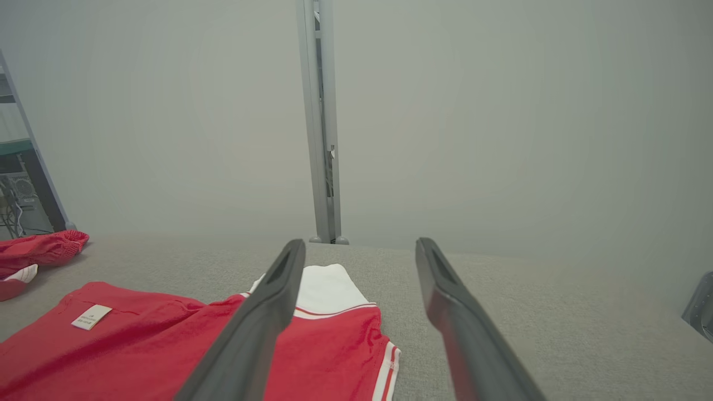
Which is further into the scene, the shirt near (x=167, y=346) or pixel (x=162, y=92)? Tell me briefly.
Pixel (x=162, y=92).
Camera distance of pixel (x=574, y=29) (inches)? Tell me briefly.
Its depth is about 20.9 in.
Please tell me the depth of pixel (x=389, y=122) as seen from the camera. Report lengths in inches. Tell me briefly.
Maybe 26.1 in.
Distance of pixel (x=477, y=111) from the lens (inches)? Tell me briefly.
Somewhere near 24.4 in.
